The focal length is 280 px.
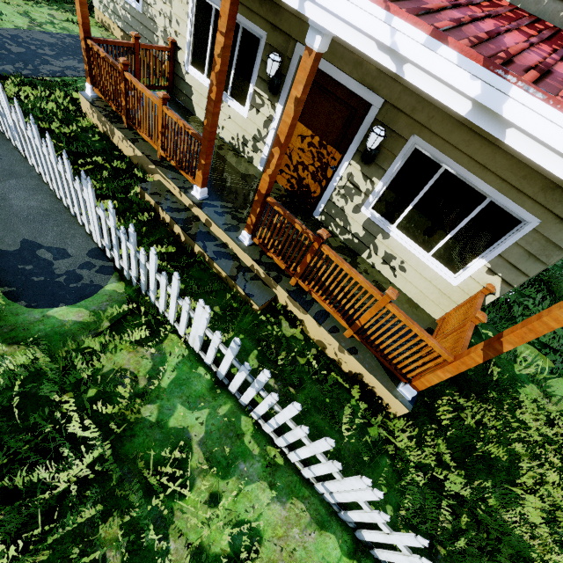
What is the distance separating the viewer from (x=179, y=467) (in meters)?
2.91

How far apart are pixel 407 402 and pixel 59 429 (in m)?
4.03

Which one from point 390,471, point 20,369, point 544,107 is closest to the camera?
point 544,107

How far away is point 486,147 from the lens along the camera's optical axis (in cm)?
359

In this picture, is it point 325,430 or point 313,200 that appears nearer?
point 325,430

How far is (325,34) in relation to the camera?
2.55m

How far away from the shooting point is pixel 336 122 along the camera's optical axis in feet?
15.4

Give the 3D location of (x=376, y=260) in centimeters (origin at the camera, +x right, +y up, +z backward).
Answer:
(177, 39, -526)

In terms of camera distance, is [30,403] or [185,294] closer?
[30,403]

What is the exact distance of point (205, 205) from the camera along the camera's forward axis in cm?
474

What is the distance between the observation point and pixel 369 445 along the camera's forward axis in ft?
11.9

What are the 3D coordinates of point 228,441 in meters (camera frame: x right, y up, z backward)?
(-0.59, -1.77, -3.12)

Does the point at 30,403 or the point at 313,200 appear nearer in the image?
the point at 30,403

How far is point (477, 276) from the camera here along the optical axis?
4.30 metres

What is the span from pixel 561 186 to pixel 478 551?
4.39 metres

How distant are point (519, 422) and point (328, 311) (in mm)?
3792

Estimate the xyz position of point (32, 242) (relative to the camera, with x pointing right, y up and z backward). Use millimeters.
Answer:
(-3411, 537, -3863)

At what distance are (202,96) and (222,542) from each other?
7.51 metres

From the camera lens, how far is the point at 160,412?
312cm

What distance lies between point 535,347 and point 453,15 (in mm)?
6862

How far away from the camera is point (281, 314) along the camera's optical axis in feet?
14.3

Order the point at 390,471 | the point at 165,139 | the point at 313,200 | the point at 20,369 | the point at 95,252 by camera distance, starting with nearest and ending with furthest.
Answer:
the point at 20,369 < the point at 390,471 < the point at 95,252 < the point at 165,139 < the point at 313,200

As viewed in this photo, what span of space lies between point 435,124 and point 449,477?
4.69 meters
